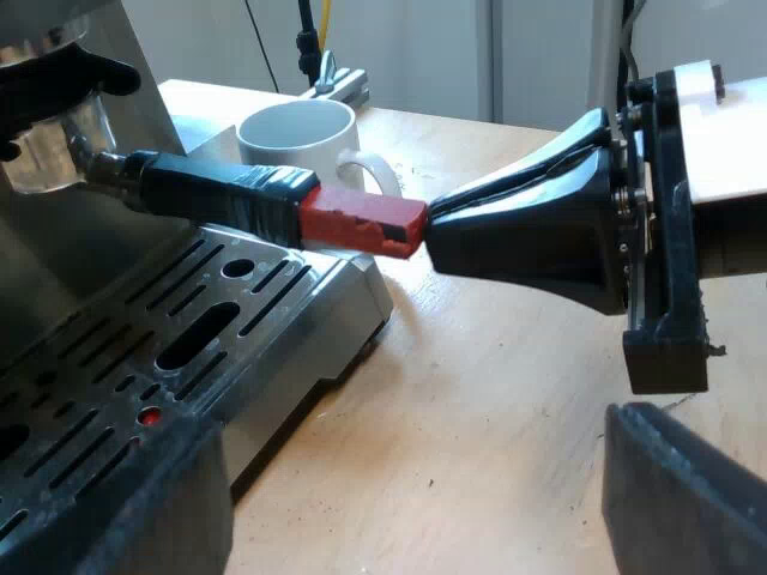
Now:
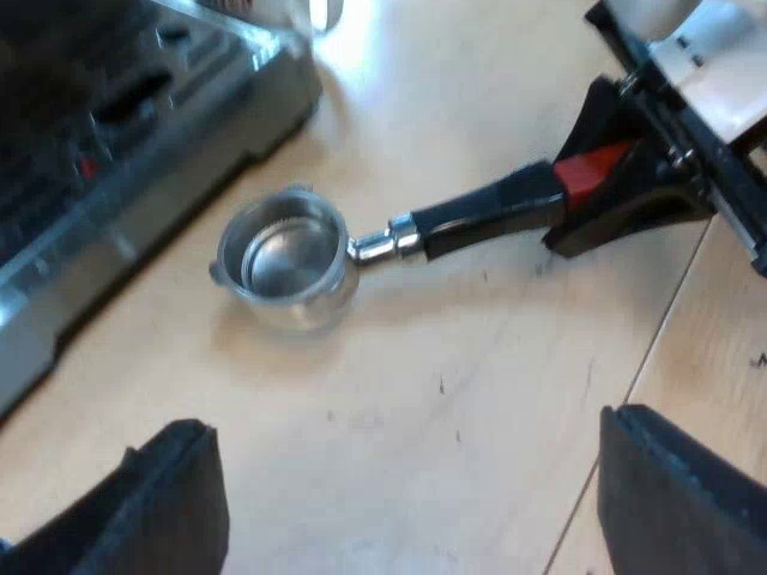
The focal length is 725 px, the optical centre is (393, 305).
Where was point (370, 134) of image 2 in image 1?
[447, 345]
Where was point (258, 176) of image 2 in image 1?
[332, 403]
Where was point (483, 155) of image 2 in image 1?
[575, 354]
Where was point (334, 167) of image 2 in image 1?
[414, 383]
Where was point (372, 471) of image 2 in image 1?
out of view
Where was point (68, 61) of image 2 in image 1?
[130, 306]
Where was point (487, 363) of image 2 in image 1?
out of view
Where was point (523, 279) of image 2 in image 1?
hidden
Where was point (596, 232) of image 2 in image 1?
moved
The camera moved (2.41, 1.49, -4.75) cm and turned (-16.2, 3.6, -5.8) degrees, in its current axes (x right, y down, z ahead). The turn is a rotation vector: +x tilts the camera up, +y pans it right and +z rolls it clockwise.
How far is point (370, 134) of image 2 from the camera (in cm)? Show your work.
Same point in image 1: (447, 345)
Lens distortion: small
Corrected for the turn = (447, 345) rotated by (16.2, -3.6, 5.8) degrees = (408, 141)
Shift in x = 408 − 370 = 38 px
Pixels from centre = 408 − 393 = 15 px
Depth = (focal length × move right − pixels from centre × move ahead) / shift = (725 × 2.41 − 15 × (-4.75)) / 38 = (1747.25 − (-71.25)) / 38 = 1818.5 / 38 = 47.9 cm
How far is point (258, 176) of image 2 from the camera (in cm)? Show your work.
Same point in image 1: (332, 403)
Lens distortion: small
Corrected for the turn = (332, 403) rotated by (16.2, -3.6, 5.8) degrees = (286, 188)
Shift in x = 286 − 258 = 28 px
Pixels from centre = 286 − 393 = -107 px
Depth = (focal length × move right − pixels from centre × move ahead) / shift = (725 × 2.41 − (-107) × (-4.75)) / 28 = (1747.25 − 508.25) / 28 = 1239 / 28 = 44.2 cm
